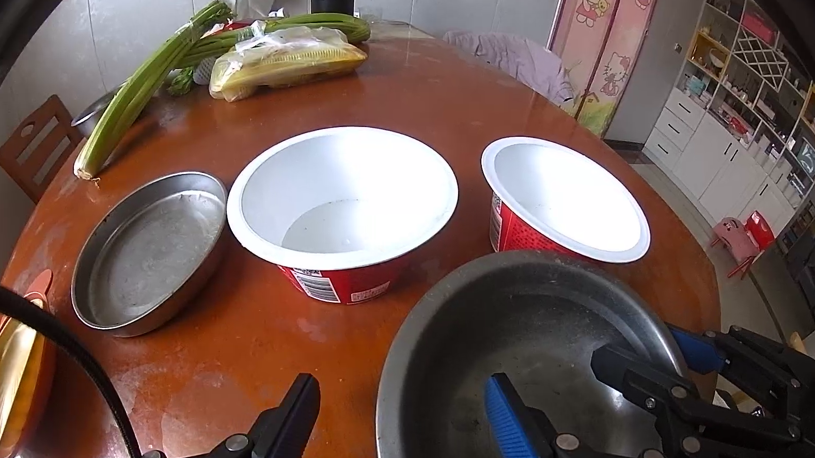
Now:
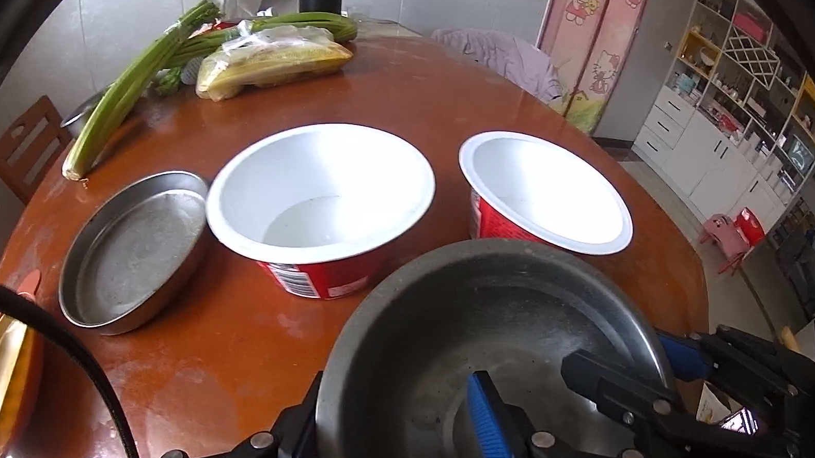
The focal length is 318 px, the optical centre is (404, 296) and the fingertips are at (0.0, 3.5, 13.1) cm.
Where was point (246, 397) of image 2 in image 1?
[267, 400]
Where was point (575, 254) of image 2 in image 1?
[596, 262]
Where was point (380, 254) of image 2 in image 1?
[404, 260]
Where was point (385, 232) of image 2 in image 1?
[411, 239]
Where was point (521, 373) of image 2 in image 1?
[550, 376]
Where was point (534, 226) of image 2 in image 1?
[554, 233]
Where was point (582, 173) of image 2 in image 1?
[600, 178]
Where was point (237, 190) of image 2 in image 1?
[256, 192]
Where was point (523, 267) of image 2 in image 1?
[553, 276]
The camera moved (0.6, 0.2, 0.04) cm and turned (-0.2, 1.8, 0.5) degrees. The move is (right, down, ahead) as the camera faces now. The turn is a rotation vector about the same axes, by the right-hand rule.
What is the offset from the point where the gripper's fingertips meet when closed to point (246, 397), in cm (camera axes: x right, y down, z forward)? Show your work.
Same point in image 1: (267, 400)
Lens distortion: too large to triangulate
Depth by eye ≈ 13.0 cm
Right of the camera ≈ -7.4 cm
Down from the camera ≈ 4.7 cm
Offset = (right, down, depth) − fingertips = (-7.4, 4.7, 13.0) − (0.0, 3.5, 13.1) = (-7.4, 1.2, -0.1) cm
Between the fingers? no
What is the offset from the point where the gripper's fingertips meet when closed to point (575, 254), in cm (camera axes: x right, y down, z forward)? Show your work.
Same point in image 1: (596, 262)
Lens distortion: too large to triangulate
Depth by eye ≈ 13.6 cm
Right of the camera ≈ 8.2 cm
Down from the camera ≈ -2.1 cm
Offset = (right, down, depth) − fingertips = (8.2, -2.1, 13.6) − (0.0, 3.5, 13.1) = (8.2, -5.6, 0.5) cm
Between the fingers? no
